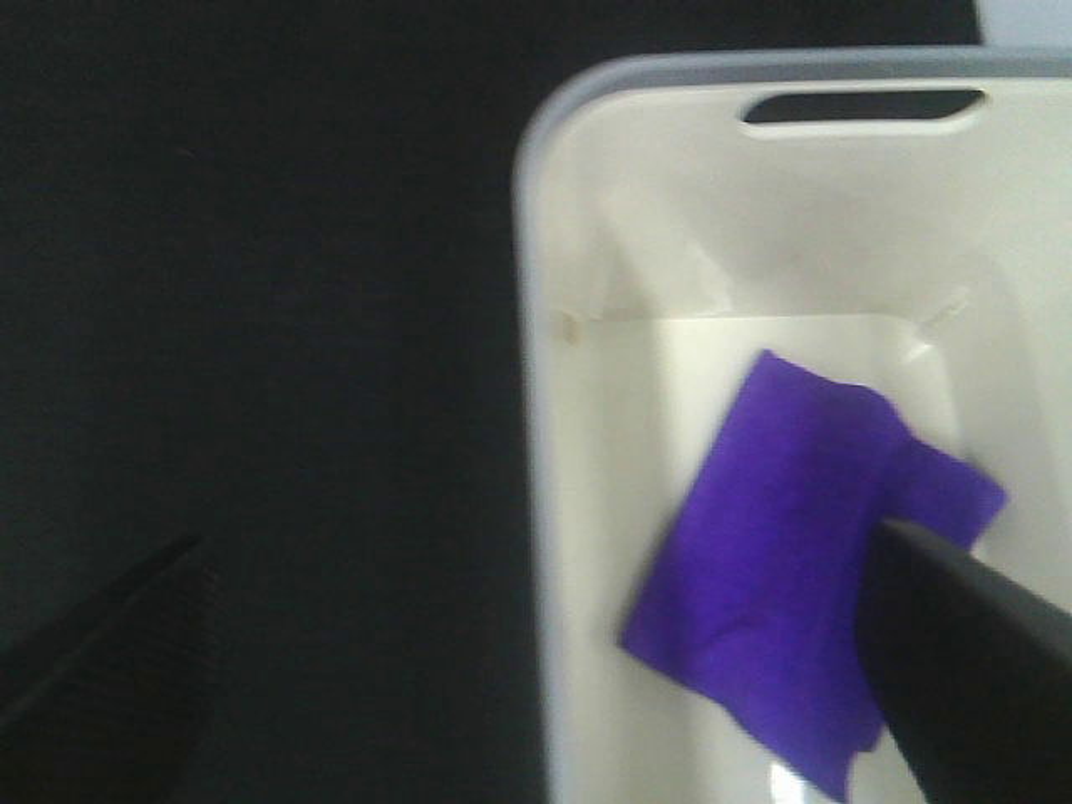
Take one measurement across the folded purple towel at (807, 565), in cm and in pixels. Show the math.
Actual size ~ 17.6 cm
Edges: (728, 713), (892, 408)
Size in the image = sqrt((892 - 728)**2 + (713 - 408)**2) = 346 px
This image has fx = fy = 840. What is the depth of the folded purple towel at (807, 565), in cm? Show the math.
Depth = focal length * actual size / size in the image = 840 * 17.6 / 346 = 42.7 cm
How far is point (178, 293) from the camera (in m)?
0.454
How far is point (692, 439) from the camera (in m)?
0.442
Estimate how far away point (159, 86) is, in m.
0.483
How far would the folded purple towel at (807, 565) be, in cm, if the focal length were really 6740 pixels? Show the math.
Depth = focal length * actual size / size in the image = 6740 * 17.6 / 346 = 342.8 cm
